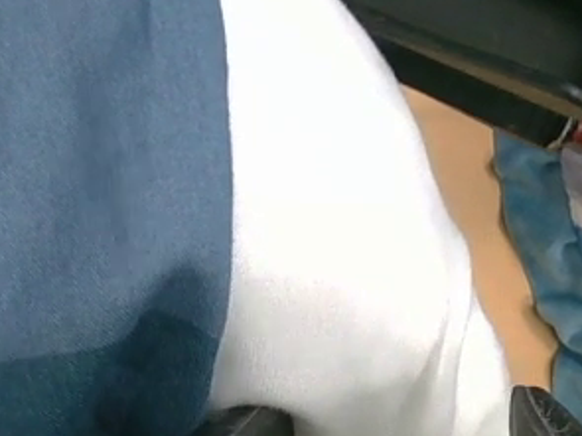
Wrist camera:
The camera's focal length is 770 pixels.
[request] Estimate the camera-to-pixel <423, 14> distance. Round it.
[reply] The depth is 19cm.
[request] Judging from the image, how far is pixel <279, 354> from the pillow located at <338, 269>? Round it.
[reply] About 2cm.
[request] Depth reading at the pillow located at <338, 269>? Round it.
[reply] I'd estimate 14cm.
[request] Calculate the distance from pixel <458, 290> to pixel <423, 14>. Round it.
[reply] 7cm
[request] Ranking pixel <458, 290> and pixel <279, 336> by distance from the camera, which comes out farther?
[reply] Pixel <458, 290> is the more distant one.
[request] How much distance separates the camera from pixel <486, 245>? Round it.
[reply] About 42cm.
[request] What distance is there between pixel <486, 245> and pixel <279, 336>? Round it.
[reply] 31cm
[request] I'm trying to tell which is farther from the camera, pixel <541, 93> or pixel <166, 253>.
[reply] Looks like pixel <541, 93>.
